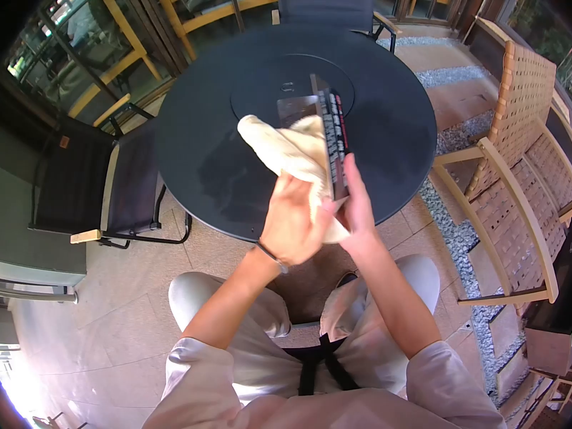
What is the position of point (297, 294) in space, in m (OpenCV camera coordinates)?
(0.043, 0.325, 0.851)

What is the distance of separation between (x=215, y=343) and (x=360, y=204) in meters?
0.296

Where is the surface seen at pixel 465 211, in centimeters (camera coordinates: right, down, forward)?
(60.4, -1.4, 55.6)

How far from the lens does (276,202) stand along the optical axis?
0.290 meters

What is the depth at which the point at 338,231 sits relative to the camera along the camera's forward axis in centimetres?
26.6

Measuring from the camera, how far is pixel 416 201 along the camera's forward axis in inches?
33.93

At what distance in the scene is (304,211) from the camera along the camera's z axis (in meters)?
0.257

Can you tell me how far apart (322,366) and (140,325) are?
95.4 cm

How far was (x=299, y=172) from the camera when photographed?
248mm

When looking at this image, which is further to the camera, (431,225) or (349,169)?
(431,225)

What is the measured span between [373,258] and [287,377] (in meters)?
0.318

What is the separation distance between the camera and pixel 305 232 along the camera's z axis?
258 millimetres

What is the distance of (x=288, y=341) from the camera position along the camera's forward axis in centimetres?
77.8

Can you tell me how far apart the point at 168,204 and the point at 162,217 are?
0.071 m

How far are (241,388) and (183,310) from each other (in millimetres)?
200

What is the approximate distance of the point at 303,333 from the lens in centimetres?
77.8

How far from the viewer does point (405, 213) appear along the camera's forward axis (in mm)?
852

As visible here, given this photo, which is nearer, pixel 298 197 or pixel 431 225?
pixel 298 197

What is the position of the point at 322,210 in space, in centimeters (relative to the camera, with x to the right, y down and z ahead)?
(4.2, -0.4, 24.9)

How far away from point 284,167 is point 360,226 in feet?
0.405
